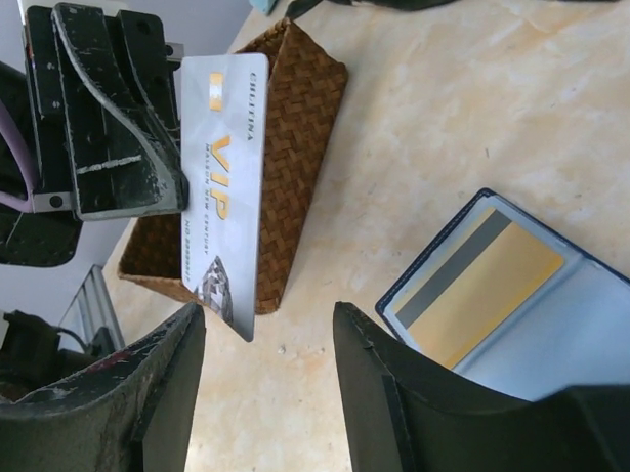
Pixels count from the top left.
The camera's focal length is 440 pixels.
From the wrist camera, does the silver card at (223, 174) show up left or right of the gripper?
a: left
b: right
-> a: left
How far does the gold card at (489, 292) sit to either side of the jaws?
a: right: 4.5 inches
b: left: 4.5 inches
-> a: right: 4.5 inches
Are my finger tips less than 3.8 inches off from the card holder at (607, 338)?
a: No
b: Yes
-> a: No
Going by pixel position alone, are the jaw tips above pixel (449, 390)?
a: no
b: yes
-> b: yes
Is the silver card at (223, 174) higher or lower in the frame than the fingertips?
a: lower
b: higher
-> b: higher
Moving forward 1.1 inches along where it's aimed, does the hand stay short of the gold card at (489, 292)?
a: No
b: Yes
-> b: Yes
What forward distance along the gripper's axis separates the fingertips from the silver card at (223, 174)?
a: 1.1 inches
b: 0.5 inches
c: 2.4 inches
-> a: 1.1 inches
